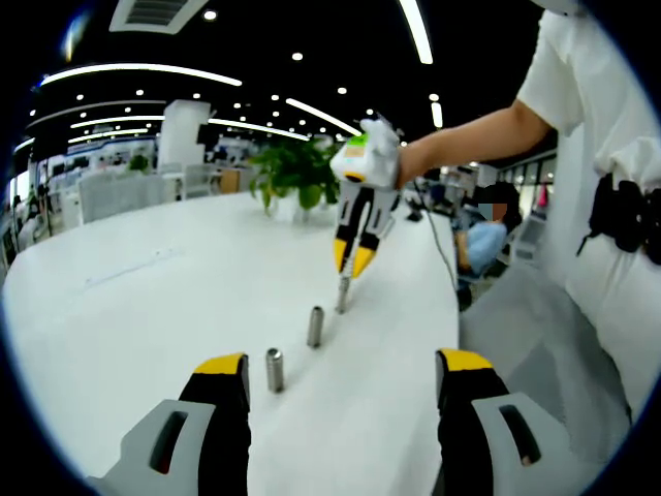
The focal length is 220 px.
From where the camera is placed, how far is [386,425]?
0.161 meters

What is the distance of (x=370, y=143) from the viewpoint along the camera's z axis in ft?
0.723

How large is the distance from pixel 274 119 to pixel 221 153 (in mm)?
1822

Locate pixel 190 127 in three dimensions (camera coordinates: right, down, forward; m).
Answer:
(-3.530, -2.991, 3.715)

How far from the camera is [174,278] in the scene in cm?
31.9

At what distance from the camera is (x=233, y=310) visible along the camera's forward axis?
287 mm

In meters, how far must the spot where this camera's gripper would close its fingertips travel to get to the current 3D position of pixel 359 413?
0.118

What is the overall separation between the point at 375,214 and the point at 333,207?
0.877 meters

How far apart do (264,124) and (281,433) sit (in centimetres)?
677.5

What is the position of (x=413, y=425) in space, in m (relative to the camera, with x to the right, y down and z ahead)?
(0.076, 0.173, 0.160)

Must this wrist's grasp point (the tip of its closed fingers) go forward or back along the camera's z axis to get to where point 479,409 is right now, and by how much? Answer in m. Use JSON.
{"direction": "back", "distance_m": 0.065}

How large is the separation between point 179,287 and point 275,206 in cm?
50.5

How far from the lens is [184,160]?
3906mm

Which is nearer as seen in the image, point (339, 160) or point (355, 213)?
point (339, 160)

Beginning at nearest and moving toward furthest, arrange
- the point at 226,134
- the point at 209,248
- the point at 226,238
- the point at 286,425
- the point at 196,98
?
the point at 286,425 < the point at 209,248 < the point at 226,238 < the point at 196,98 < the point at 226,134

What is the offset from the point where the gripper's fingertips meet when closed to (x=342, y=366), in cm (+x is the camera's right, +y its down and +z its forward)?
(0.1, 7.4, 11.6)

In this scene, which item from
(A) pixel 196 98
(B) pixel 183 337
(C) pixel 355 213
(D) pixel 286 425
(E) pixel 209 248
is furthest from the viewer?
(A) pixel 196 98

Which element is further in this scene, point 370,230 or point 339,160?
point 370,230

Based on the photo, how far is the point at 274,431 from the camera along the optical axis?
141mm

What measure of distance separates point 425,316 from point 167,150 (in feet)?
18.549

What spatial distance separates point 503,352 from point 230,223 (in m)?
0.761

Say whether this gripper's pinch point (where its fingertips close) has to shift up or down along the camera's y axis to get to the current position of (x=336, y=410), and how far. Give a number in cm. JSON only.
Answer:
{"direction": "down", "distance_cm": 9.6}

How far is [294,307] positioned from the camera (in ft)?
1.066

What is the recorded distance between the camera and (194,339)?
21.6 centimetres

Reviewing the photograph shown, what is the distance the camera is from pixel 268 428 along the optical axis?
0.142 meters

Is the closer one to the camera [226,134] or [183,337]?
[183,337]

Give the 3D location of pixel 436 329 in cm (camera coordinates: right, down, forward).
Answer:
(16.0, 12.4, 31.6)
